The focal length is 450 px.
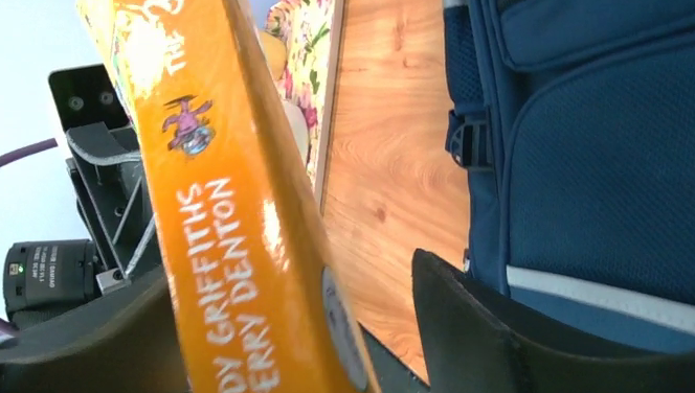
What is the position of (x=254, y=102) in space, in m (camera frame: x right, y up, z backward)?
(-0.019, 0.019, -0.089)

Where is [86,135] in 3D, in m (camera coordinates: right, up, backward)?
(-0.141, 0.033, -0.232)

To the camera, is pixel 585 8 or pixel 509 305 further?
pixel 585 8

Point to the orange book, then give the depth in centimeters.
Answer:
(237, 275), 8.0 centimeters

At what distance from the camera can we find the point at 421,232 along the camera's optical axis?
38.5 cm

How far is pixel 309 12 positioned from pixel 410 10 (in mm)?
210

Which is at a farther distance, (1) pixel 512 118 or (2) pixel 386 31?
(2) pixel 386 31

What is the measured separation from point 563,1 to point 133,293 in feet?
0.699

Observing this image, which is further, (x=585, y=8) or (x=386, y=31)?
(x=386, y=31)

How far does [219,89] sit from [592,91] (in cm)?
17.4

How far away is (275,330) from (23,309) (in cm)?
27.0

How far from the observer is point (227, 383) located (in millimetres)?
74

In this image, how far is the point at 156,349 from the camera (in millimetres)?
101

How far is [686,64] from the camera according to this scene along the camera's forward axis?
0.568ft

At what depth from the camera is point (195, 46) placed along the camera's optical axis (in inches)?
3.65

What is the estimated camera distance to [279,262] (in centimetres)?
8.1

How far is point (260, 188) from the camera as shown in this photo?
0.084 meters

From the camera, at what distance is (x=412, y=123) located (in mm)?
401
